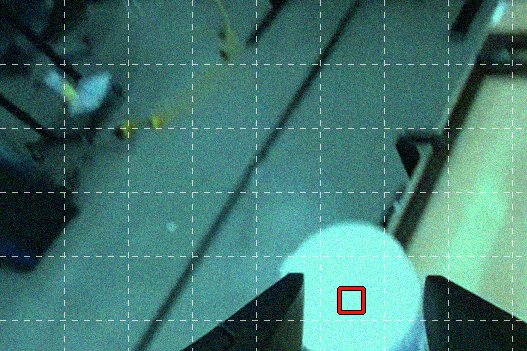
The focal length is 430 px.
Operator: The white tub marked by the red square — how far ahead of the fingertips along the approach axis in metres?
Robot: around 0.175 m
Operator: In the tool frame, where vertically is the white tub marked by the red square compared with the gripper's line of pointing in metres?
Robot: 0.106 m down
